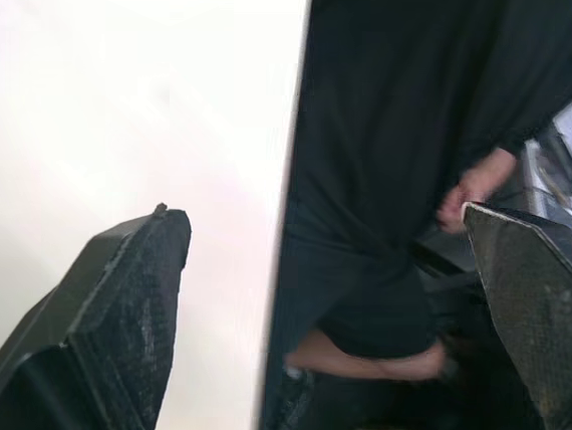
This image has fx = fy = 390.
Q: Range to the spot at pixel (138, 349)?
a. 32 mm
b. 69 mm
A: b
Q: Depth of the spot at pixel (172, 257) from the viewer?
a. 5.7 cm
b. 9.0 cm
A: b
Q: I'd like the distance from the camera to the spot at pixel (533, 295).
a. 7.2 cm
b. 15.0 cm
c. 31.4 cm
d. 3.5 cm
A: a
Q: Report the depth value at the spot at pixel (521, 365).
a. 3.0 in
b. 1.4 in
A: a
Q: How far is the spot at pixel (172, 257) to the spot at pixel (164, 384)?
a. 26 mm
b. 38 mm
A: a
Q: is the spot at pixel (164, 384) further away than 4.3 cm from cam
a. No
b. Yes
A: b
